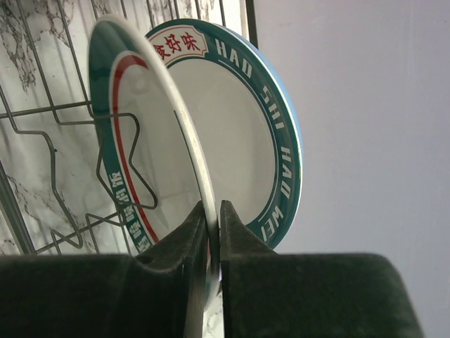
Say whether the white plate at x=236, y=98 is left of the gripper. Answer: nope
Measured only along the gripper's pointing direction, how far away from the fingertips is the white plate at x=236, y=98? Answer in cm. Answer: It's 8.5 cm.
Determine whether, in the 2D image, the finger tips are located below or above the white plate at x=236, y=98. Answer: The finger tips appear below the white plate at x=236, y=98 in the 2D image.
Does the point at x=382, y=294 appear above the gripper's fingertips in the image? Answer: Nope.
